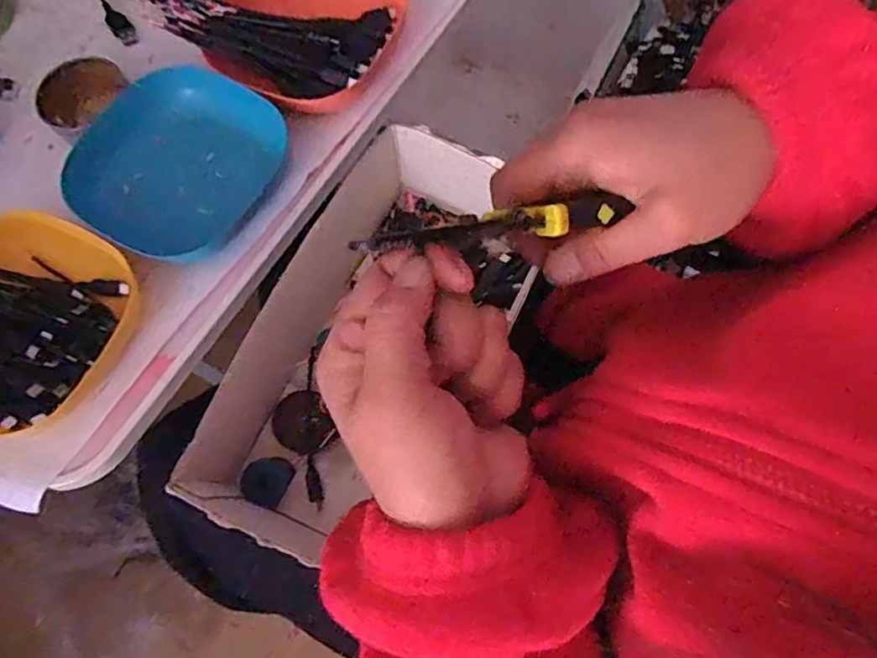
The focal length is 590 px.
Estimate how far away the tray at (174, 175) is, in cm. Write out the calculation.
Endpoints: (233, 81), (111, 242)
Actual size ≈ 14.3 cm
Size in pixels = √((233 - 111)² + (242 - 81)²) = 202 px
Depth = focal length × actual size / size in pixels = 590 × 14.3 / 202 = 41.8 cm
